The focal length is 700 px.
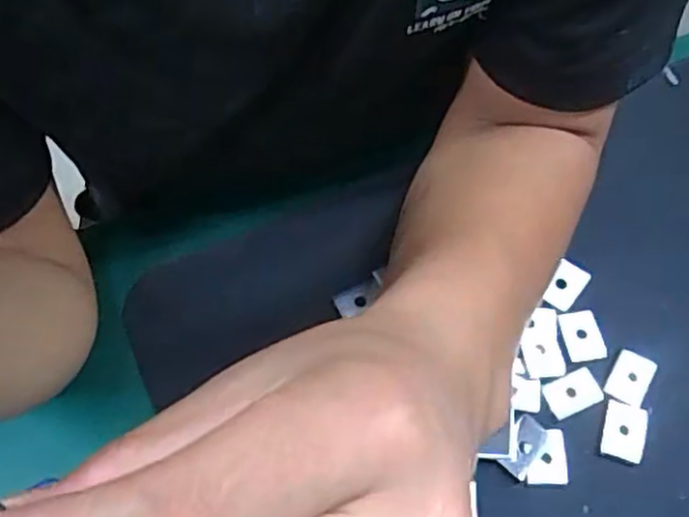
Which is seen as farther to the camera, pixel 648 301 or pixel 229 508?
pixel 648 301

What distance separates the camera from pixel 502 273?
9.57 inches

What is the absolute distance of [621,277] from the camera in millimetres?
414

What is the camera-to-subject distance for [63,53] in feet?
0.87

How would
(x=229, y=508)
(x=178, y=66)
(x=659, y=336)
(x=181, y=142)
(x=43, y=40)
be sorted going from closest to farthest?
1. (x=229, y=508)
2. (x=43, y=40)
3. (x=178, y=66)
4. (x=181, y=142)
5. (x=659, y=336)

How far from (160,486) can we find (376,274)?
0.29 metres

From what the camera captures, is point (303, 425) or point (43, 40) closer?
point (303, 425)

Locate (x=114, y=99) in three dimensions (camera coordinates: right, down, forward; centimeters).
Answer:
(-9.8, -6.8, 29.1)

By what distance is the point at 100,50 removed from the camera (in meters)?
0.27

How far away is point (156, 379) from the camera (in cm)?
37.5

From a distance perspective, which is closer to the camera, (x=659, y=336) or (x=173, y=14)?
(x=173, y=14)

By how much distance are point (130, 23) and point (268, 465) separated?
20.1 cm

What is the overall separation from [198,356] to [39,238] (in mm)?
109

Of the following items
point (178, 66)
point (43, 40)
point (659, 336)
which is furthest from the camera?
point (659, 336)

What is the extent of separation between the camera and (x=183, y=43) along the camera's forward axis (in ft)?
0.90

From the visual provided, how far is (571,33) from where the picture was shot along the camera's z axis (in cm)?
29.1

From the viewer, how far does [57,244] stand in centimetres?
33.0

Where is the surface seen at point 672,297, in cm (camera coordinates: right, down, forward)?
(18.7, 2.2, 41.1)

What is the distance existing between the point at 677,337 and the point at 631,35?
0.594ft

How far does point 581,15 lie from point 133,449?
0.24 m

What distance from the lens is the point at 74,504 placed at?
0.12 meters

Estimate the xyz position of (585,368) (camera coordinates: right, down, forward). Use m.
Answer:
(0.127, 0.059, 0.379)
